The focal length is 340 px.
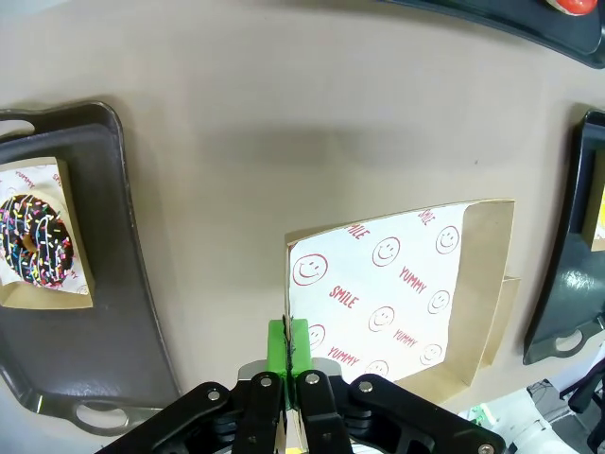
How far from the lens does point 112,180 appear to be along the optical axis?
0.893 ft

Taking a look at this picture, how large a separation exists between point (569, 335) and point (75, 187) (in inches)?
29.41

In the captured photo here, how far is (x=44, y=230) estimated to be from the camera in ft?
0.77

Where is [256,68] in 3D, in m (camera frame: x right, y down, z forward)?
(-0.037, -0.134, 0.259)

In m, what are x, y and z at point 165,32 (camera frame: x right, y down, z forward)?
(-0.113, -0.165, 0.236)

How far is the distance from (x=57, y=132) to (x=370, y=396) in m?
0.32

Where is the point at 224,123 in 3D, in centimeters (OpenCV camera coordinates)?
(-6.5, -9.1, 27.3)

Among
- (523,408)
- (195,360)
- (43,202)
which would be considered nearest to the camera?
(43,202)

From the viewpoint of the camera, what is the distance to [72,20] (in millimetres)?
213

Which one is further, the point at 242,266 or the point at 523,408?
the point at 523,408

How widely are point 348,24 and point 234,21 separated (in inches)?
3.77

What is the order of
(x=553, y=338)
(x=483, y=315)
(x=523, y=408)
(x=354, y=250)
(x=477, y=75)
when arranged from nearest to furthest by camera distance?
(x=354, y=250) < (x=483, y=315) < (x=477, y=75) < (x=553, y=338) < (x=523, y=408)

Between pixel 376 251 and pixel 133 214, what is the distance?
225 millimetres

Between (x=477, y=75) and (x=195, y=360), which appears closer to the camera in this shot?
(x=477, y=75)

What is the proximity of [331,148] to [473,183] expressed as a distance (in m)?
0.16

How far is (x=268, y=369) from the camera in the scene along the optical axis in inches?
4.47

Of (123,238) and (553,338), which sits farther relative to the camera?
(553,338)

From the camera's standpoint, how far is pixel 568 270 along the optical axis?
0.39 metres

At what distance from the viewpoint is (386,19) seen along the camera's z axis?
0.26 m

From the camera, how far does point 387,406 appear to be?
0.09 m

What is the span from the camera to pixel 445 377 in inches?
8.12

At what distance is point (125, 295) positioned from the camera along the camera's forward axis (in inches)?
12.36

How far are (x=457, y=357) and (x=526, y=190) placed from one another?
0.25 meters
